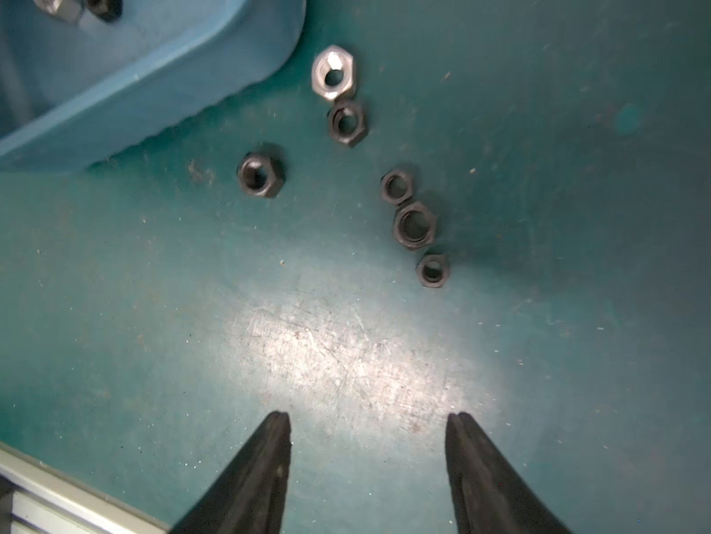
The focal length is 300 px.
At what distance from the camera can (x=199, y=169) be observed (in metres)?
0.203

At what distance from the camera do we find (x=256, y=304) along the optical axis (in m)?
0.205

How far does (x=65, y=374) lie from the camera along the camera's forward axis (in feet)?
0.802

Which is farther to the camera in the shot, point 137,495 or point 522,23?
point 137,495

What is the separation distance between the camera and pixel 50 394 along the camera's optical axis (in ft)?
0.819

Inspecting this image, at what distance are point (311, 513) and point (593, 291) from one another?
8.90 inches

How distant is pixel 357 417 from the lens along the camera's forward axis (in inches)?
7.84

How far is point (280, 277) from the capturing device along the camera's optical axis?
7.85 inches

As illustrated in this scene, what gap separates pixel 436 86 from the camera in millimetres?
169

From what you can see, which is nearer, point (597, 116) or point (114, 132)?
point (597, 116)

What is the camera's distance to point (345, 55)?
16.5cm

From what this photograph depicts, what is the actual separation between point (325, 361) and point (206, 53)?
0.565ft

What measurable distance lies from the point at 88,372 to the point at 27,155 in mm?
156

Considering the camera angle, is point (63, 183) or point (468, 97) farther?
point (63, 183)

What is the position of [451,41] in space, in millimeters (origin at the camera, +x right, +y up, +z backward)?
(54, 118, -165)

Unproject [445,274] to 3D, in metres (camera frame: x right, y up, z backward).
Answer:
(0.053, -0.004, -0.175)

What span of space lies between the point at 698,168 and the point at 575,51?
0.276 feet
